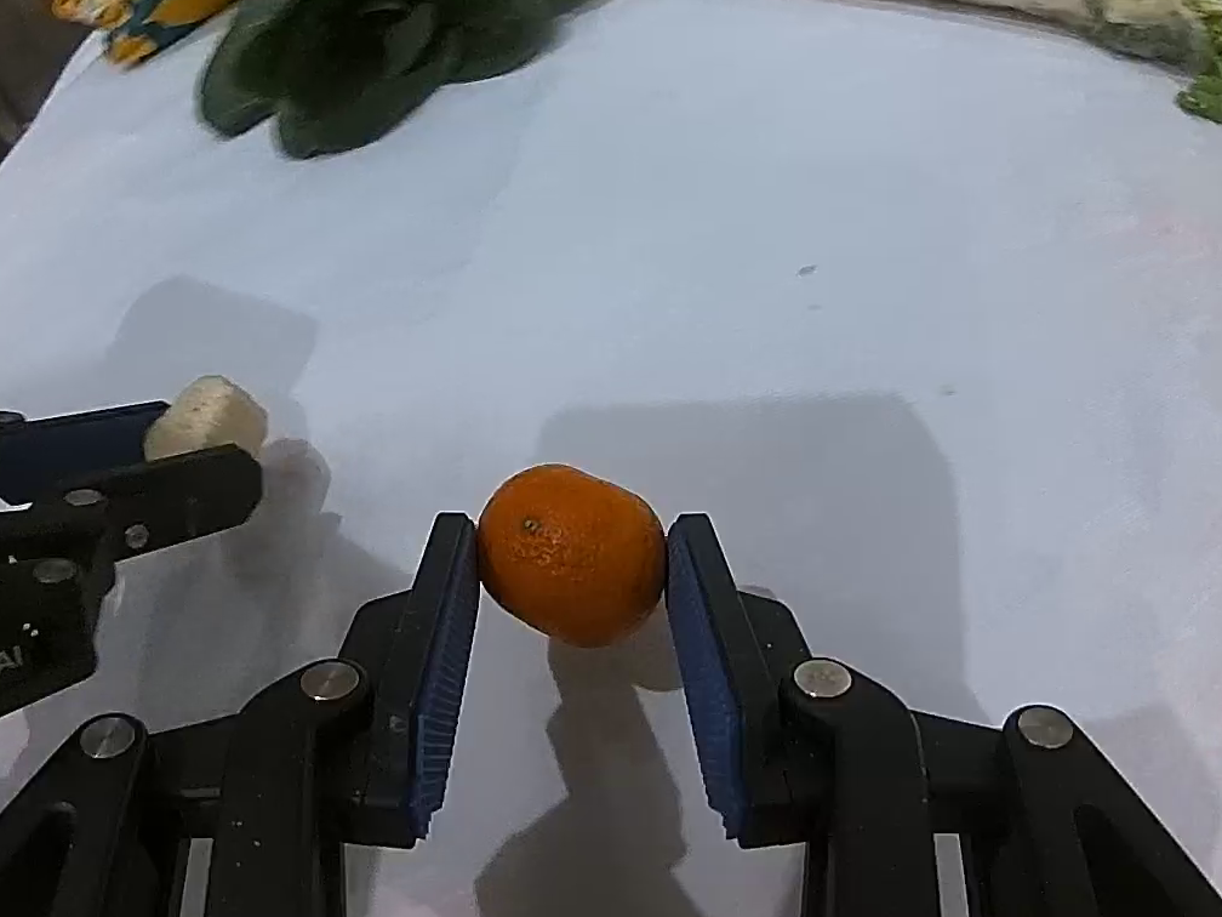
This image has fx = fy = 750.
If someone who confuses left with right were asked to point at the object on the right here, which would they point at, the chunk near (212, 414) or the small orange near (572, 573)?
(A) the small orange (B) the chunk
(B)
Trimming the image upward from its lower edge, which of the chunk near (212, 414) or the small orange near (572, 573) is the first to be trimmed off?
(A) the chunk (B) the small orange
(B)
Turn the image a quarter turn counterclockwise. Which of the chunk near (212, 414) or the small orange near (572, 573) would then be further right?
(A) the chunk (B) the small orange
(B)
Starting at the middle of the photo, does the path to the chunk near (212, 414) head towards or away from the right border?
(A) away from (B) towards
(A)
